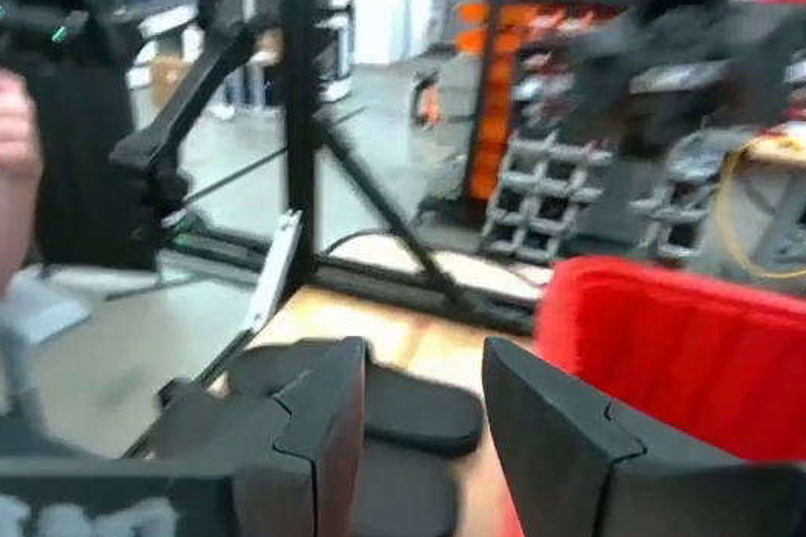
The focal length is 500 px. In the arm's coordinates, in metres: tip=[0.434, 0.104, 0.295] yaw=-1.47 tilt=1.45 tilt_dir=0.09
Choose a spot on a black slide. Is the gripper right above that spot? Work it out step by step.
Black slide: pixel (424, 415)
Going straight down, the gripper lands: below the picture
Gap right in the picture ~ 0.046 m
Gap up in the picture ~ 0.250 m
Picture right, in the arm's axes = (cos(yaw), sin(yaw)) = (cos(-1.47), sin(-1.47)) = (0.101, -0.995)
Picture up, in the arm's axes = (-sin(yaw), cos(yaw)) = (0.995, 0.101)
Move = gap right * picture right + gap up * picture up = 0.046 * (0.101, -0.995) + 0.250 * (0.995, 0.101) = (0.253, -0.021) m
New position = tip + move = (0.434, 0.104) + (0.253, -0.021) = (0.687, 0.083) m
Length of the move = sqrt(0.253**2 + (-0.021)**2) = 0.254 m
Lined up (within 0.02 m)? 0.254 >= 0.02, so no
